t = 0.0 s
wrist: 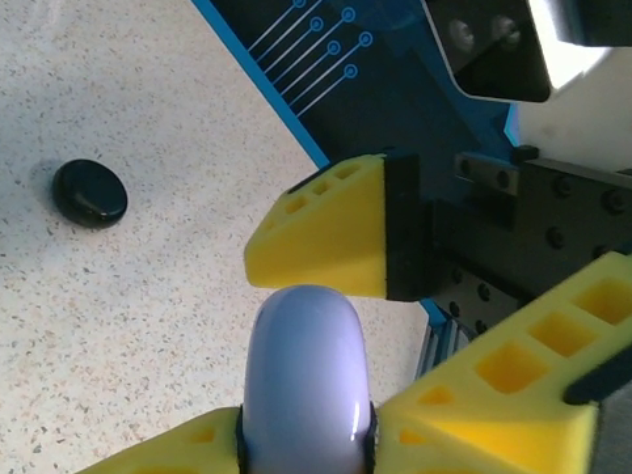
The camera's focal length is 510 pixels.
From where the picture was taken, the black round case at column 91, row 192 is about 32.0 centimetres away.
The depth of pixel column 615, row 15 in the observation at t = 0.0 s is 11.9 centimetres.
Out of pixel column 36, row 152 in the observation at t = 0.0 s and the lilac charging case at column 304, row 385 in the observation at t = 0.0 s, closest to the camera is the lilac charging case at column 304, row 385 in the observation at t = 0.0 s.
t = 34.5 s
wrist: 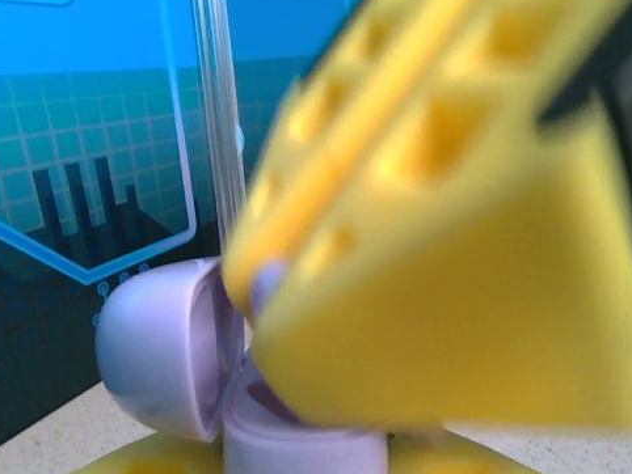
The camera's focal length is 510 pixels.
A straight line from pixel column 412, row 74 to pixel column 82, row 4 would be 68.1 centimetres long.
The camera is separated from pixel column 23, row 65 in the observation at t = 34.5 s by 56.1 centimetres.
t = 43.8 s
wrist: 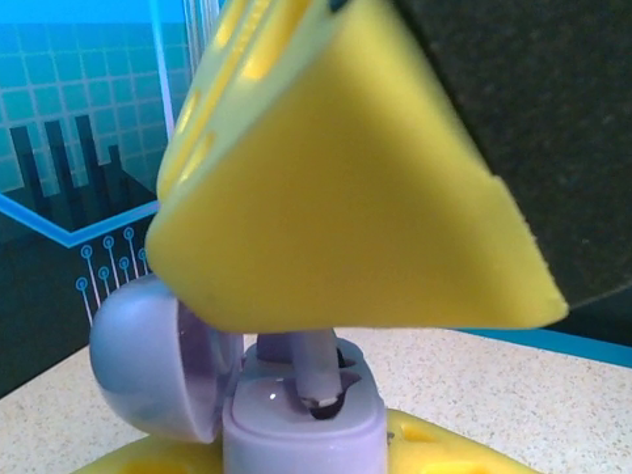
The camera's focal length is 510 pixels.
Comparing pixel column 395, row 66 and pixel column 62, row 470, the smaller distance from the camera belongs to pixel column 395, row 66.
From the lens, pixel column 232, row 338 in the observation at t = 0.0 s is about 37.8 centimetres away.
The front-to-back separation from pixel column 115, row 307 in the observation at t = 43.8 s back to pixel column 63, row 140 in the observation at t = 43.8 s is 55.3 centimetres.
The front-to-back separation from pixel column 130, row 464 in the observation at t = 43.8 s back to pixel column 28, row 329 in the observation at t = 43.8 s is 53.4 centimetres.
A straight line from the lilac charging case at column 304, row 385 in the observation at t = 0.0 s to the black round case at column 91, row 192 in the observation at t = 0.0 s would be 28.8 centimetres long.
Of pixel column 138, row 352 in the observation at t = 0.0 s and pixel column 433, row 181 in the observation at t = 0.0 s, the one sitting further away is pixel column 433, row 181 in the observation at t = 0.0 s.
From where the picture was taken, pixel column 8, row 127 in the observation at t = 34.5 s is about 55.2 centimetres away.
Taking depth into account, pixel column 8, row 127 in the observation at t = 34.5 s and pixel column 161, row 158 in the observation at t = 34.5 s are 22.6 centimetres apart.
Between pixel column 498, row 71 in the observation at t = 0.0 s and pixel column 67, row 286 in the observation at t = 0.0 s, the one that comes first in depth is pixel column 498, row 71 in the observation at t = 0.0 s.
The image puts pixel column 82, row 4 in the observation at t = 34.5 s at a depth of 61.6 centimetres.
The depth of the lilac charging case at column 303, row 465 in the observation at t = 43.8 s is 5.2 centimetres.
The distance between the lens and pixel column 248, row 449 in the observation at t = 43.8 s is 5.4 centimetres.
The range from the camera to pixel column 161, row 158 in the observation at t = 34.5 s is 74.8 centimetres.
